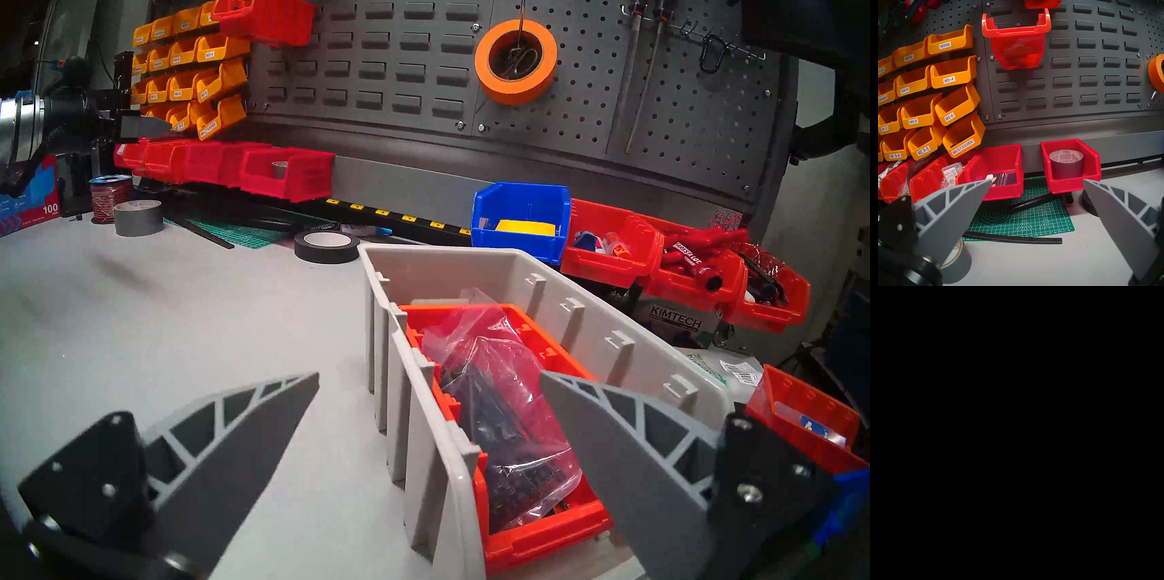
1. At what distance from the camera does the red bin near (x=1071, y=179) appear?
(A) 254 millimeters (B) 176 millimeters
A
2. Okay, the spot at pixel (x=1035, y=276) versus the spot at pixel (x=1091, y=160): which one's closer to the camera?
(A) the spot at pixel (x=1091, y=160) (B) the spot at pixel (x=1035, y=276)
B
3. Let me know the depth of the spot at pixel (x=1094, y=79).
(A) 347 millimeters (B) 179 millimeters (C) 48 millimeters (D) 93 millimeters
A
4. Estimate the camera's range to the spot at pixel (x=1045, y=18).
(A) 135 millimeters (B) 189 millimeters (C) 265 millimeters
B
5. Please identify which of the spot at pixel (x=949, y=44) and the spot at pixel (x=1088, y=41) is nearest the camera.
(A) the spot at pixel (x=949, y=44) (B) the spot at pixel (x=1088, y=41)
A
